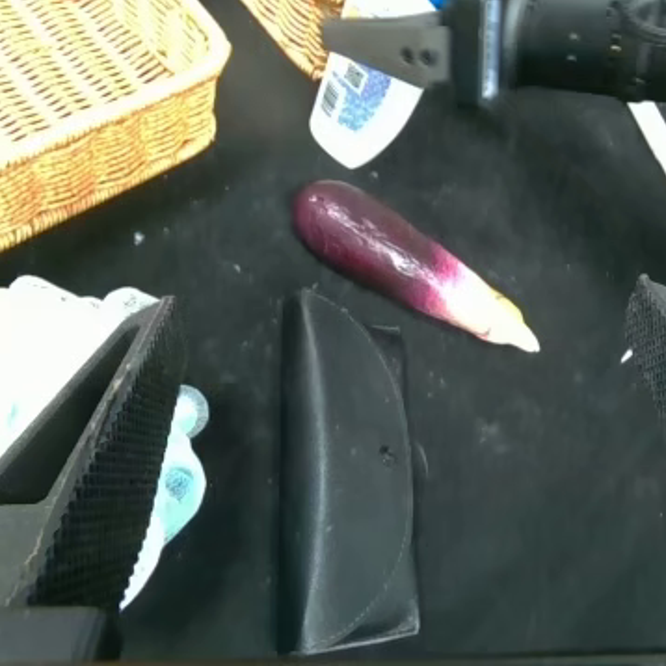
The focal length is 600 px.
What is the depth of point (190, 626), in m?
0.27
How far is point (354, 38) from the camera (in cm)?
28.4
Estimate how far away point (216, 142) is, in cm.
37.8
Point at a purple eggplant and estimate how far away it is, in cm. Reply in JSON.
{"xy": [354, 231], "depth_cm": 34.2}
